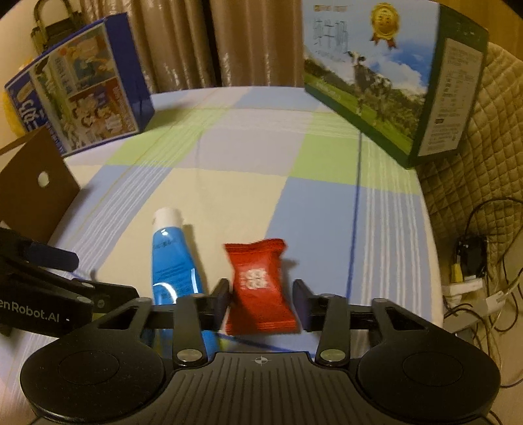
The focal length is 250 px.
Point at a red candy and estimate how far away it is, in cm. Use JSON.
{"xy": [258, 307], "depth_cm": 13.7}
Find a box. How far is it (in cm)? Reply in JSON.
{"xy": [398, 67], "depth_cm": 19.3}
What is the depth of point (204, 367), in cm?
5.3
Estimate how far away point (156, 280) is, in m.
0.182
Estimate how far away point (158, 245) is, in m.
0.191
